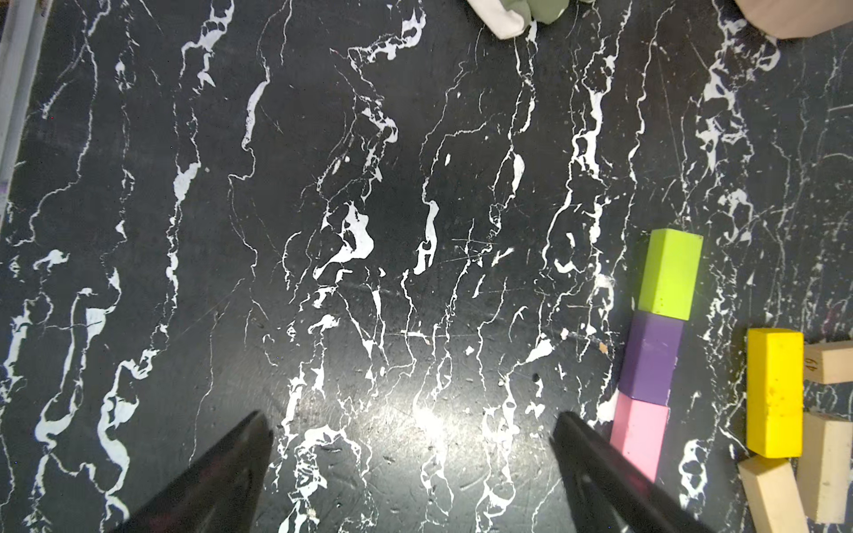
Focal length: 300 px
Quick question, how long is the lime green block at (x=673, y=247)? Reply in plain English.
About 6.0 cm, I think.
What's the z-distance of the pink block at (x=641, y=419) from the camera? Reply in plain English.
Depth: 21.9 cm.
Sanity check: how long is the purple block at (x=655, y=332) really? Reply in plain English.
Looks like 6.1 cm.
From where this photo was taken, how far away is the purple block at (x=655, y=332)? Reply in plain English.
Approximately 21.9 cm.
